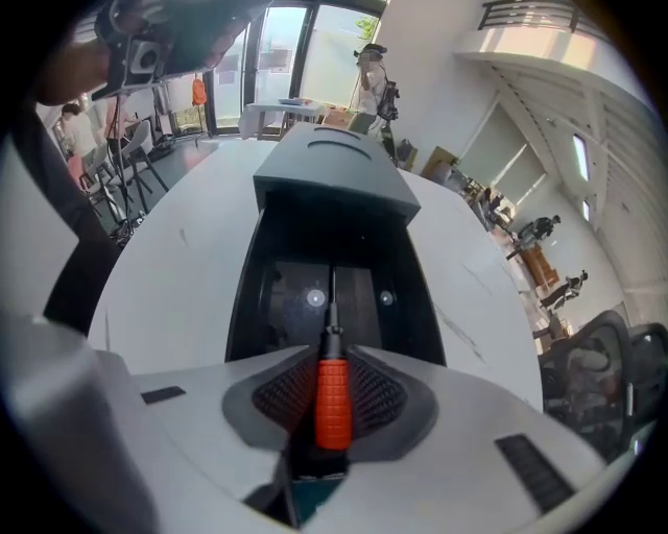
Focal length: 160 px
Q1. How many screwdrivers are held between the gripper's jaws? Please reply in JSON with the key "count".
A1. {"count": 1}

Q2. Looking at this photo, what's the depth of the surface at x=451, y=251? Use a full sentence.
A2. The range from the camera to the surface at x=451, y=251 is 0.231 m.

Q3. ok so the point @ x=332, y=172 and the surface at x=251, y=165, which one is further away from the camera in this shot
Use a full sentence.
A3. Looking at the point @ x=332, y=172 and the surface at x=251, y=165, the one further back is the surface at x=251, y=165.

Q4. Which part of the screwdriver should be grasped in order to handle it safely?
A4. Its red handle, not the metal shaft.

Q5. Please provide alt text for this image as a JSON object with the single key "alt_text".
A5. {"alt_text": "Fisheye view from a gripper holding a tool above a dark open box on a round white table, with people in the bright room beyond."}

